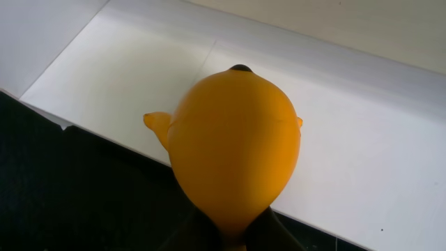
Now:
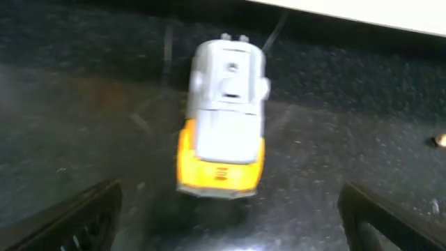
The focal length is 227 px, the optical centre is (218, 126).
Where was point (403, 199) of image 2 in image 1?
out of view
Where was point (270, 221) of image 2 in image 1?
out of view
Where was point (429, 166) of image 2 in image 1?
out of view
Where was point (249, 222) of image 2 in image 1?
out of view
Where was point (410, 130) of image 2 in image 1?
out of view
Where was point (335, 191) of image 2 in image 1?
out of view
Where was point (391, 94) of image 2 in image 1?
out of view
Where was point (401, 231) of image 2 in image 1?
on the gripper
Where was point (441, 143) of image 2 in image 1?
out of view
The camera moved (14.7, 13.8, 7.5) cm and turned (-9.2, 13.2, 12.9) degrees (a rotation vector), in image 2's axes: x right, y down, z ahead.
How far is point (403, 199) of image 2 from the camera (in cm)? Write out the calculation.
In image 1: out of view, so can't triangulate
Depth ≈ 19.8 cm
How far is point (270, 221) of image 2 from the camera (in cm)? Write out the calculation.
In image 1: out of view, so can't triangulate
Depth ≈ 18.0 cm
